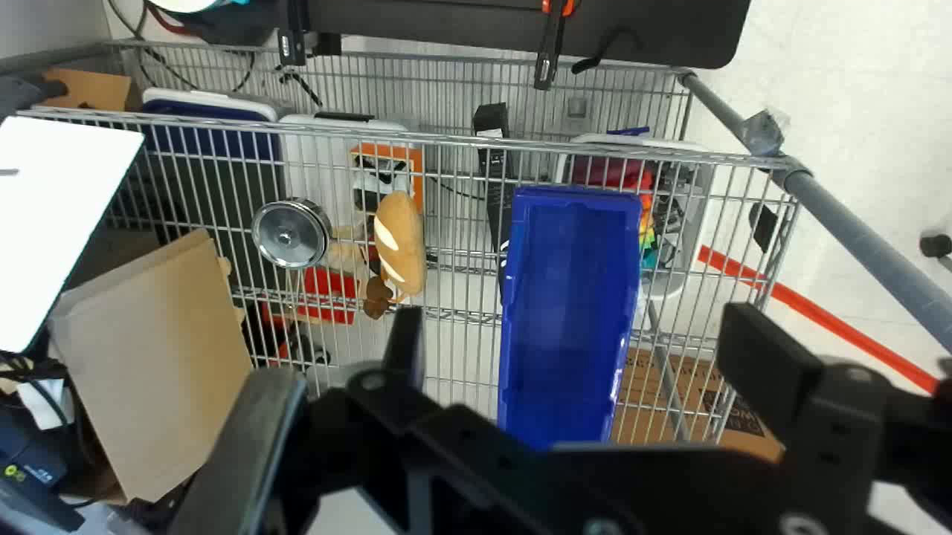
[request] To pick up the round silver dish, how wide is it across?
[reply] Approximately 104 millimeters
[request] what is distance of the long blue bin to the camera
[reply] Approximately 711 millimeters
[request] depth from camera for the bread plush toy
[reply] Approximately 652 millimeters
